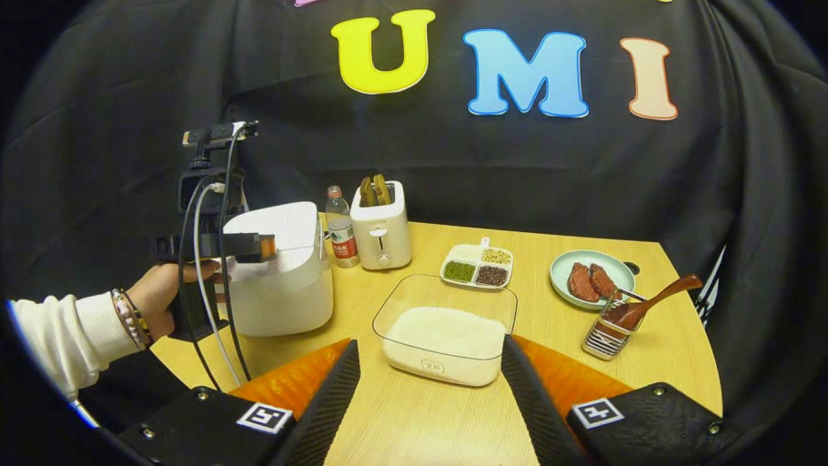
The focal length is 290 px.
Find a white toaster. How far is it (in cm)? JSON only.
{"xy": [378, 221], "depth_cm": 60.3}
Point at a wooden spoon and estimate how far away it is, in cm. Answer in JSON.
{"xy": [626, 314], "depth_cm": 36.0}
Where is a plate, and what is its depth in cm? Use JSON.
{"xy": [590, 258], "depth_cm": 62.2}
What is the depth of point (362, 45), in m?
0.702
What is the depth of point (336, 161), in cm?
90.7
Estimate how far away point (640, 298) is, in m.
0.387
